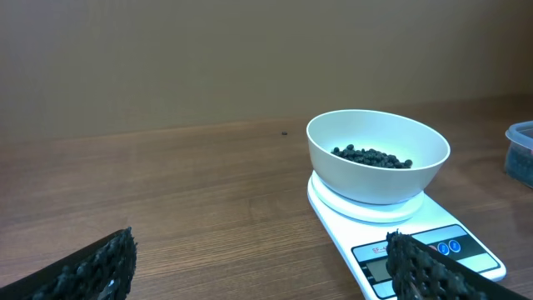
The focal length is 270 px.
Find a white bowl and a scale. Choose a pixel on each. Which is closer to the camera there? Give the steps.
White bowl: at (384, 132), depth ≈ 39.4 cm
Scale: at (358, 222), depth ≈ 30.9 cm
Compare the depths: 30.9 < 39.4
Closer: scale
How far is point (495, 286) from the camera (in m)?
0.061
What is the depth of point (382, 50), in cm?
62.4
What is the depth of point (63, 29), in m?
0.466
